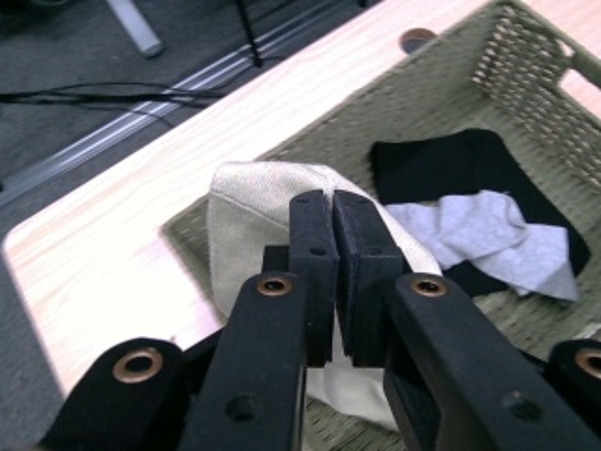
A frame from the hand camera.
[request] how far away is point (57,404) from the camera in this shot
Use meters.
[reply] 0.987 meters
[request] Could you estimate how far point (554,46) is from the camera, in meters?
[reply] 0.367 meters
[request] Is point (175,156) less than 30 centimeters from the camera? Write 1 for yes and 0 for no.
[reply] 0
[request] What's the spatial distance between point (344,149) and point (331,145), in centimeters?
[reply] 2.6 centimeters
